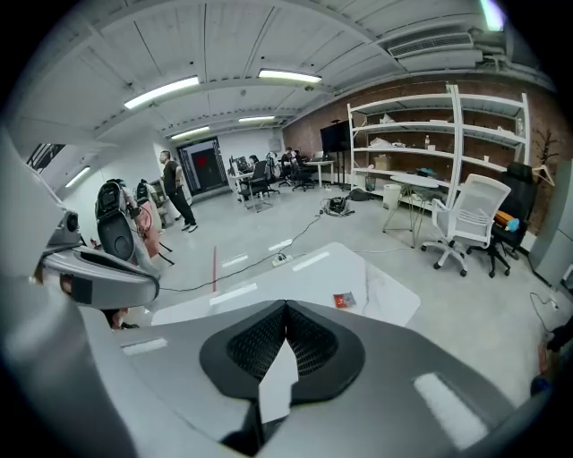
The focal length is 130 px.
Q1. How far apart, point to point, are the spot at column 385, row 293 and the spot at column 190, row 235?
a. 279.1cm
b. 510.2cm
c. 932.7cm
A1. a

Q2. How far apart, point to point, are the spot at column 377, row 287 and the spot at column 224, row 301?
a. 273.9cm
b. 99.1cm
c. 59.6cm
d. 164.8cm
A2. c

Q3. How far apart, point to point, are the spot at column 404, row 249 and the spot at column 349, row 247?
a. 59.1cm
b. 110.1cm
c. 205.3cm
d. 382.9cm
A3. a

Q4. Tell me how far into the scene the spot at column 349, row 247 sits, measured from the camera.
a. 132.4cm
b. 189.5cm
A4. a

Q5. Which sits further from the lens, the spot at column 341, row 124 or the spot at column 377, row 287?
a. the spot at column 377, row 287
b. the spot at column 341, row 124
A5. b

